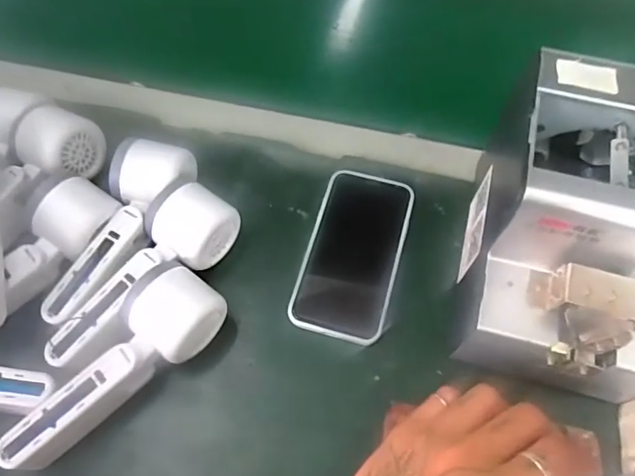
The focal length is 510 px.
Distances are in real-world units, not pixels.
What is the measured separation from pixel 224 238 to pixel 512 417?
0.240m

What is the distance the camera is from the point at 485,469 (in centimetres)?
25.6

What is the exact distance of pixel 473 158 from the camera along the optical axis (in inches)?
17.75

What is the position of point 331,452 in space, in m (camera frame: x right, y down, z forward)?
(0.009, 0.150, 0.354)

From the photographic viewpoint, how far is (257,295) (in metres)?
0.399

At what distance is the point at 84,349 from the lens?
350mm

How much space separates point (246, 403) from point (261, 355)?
0.036m

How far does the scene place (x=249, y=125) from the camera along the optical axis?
0.481m

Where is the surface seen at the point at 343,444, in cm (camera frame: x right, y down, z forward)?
(1.8, 14.6, 35.7)

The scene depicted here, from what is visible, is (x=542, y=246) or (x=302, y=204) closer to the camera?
(x=542, y=246)

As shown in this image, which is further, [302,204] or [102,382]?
[302,204]

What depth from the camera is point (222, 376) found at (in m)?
0.371

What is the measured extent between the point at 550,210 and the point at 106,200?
0.318 metres

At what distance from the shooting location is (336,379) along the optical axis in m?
0.373

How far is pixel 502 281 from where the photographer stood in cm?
32.7

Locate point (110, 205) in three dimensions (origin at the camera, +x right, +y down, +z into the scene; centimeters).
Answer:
(-16.4, -2.6, 39.8)

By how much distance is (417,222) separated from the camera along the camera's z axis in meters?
0.432

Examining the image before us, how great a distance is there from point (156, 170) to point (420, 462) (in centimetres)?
27.7

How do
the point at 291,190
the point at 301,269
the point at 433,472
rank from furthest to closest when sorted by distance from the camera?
the point at 291,190, the point at 301,269, the point at 433,472

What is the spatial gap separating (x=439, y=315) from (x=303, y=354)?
0.110 metres

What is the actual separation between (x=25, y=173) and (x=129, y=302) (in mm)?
147

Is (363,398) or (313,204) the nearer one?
(363,398)

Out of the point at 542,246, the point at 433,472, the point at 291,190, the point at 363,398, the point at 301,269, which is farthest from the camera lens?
the point at 291,190
